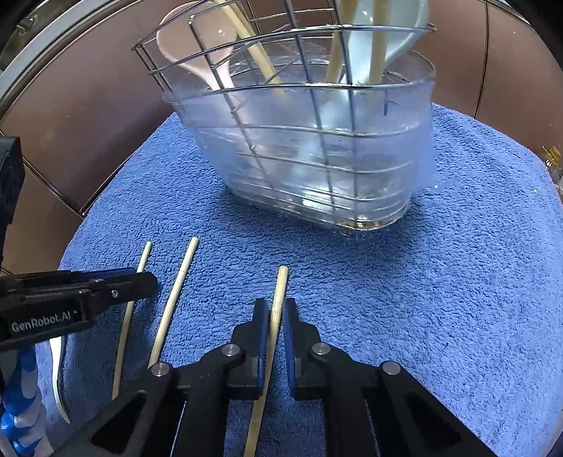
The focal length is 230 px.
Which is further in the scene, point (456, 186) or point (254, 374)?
point (456, 186)

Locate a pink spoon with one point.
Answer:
(189, 47)

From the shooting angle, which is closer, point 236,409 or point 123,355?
point 236,409

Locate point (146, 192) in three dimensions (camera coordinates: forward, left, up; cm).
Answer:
(22.2, 15.1, 4.4)

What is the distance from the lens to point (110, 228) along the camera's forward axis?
0.210m

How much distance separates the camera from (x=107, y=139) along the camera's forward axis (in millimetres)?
315

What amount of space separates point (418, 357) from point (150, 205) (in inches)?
10.11

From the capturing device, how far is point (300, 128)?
94 mm

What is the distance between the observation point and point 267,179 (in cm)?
13.7

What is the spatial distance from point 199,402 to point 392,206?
0.128 meters

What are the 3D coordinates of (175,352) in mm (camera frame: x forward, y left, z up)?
(122, 70, -81)

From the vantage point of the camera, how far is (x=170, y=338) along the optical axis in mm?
128

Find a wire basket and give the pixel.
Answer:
(314,154)

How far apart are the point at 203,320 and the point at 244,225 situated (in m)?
0.073

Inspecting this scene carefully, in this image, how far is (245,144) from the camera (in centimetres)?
11.9

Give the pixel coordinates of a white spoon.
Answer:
(58, 368)

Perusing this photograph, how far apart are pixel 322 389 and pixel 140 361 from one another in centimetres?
14.0

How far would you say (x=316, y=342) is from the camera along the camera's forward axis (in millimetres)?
81

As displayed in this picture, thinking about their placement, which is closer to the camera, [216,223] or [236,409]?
[236,409]

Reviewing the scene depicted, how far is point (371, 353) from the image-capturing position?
101mm
